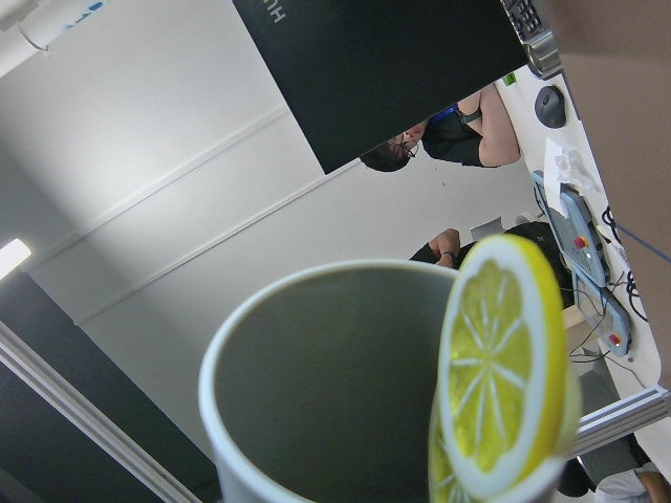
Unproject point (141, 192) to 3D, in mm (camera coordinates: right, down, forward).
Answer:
(-1123, -331, 2779)

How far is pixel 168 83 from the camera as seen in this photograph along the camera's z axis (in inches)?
101.18

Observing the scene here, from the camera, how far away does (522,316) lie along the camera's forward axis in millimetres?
91

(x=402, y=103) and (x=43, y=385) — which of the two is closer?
(x=402, y=103)

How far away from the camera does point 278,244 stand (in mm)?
2855

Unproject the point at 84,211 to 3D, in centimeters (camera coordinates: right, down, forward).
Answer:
(-148.0, -22.7, 283.8)

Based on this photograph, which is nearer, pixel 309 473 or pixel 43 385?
pixel 309 473

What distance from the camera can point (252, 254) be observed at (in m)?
2.883

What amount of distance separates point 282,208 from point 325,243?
1.062 feet

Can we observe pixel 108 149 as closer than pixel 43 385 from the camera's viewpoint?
No

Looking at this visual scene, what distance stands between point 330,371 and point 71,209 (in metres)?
3.120

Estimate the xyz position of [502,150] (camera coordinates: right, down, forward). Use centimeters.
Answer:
(47.9, -28.8, 140.3)

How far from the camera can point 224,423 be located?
11.3 centimetres

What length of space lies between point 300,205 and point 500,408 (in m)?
2.705

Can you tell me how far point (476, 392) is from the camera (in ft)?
0.328

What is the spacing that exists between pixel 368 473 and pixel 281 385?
5.9cm

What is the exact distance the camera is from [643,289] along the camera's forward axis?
30.78 inches

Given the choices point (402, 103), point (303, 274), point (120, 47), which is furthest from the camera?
point (120, 47)

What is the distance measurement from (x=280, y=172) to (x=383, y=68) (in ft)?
6.861

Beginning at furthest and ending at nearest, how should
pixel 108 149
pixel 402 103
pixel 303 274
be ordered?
pixel 108 149 > pixel 402 103 > pixel 303 274

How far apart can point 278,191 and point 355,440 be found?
2.643m

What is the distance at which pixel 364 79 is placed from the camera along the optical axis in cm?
67.0

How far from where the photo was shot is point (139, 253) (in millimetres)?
2921
